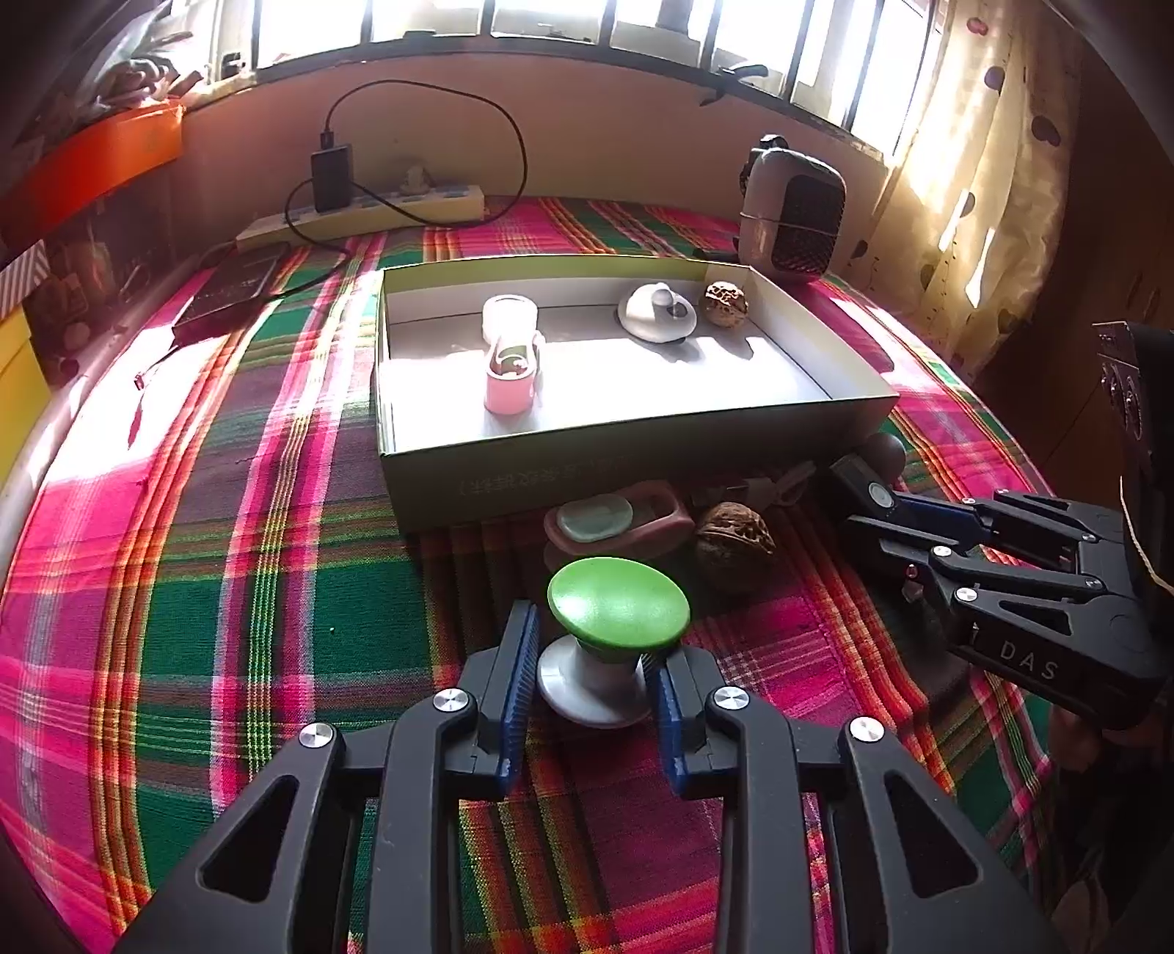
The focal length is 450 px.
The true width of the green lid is 3.2 cm.
